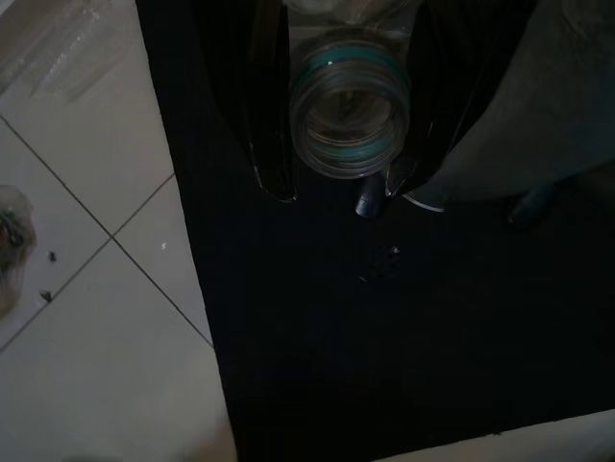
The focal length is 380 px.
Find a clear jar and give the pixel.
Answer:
[352,105]

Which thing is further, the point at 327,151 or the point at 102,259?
the point at 102,259

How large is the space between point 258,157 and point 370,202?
58.7cm

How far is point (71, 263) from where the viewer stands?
28.29 inches

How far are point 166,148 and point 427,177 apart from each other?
2.252ft

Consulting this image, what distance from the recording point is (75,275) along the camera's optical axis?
28.28 inches

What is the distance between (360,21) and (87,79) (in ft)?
2.56

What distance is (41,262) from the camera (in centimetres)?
72.2

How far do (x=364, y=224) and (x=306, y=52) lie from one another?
0.59 metres

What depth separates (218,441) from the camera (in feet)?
2.28

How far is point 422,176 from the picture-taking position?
0.09 metres

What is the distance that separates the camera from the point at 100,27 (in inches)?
26.90

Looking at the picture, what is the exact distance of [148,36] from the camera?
68.3 centimetres

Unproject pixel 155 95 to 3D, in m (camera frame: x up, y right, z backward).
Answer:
(0.259, -0.278, -0.691)

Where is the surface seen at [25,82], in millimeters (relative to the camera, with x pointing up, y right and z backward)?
(286, -519, -696)

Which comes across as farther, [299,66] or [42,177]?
[42,177]

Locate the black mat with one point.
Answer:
[385,319]

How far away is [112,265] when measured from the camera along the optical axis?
2.339 ft

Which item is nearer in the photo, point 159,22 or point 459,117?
point 459,117
